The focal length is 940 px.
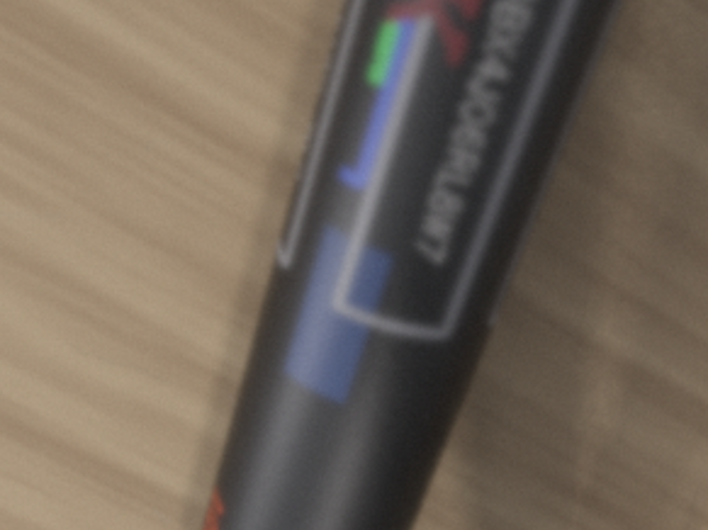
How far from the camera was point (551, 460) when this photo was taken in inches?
3.70

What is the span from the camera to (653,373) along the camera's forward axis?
0.089 m

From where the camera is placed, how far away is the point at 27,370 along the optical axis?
0.310 ft

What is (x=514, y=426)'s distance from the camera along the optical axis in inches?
3.64

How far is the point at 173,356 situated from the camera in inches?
3.63

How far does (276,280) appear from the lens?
7.3cm

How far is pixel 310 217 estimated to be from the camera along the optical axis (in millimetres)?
68

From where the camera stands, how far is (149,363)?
0.305 ft
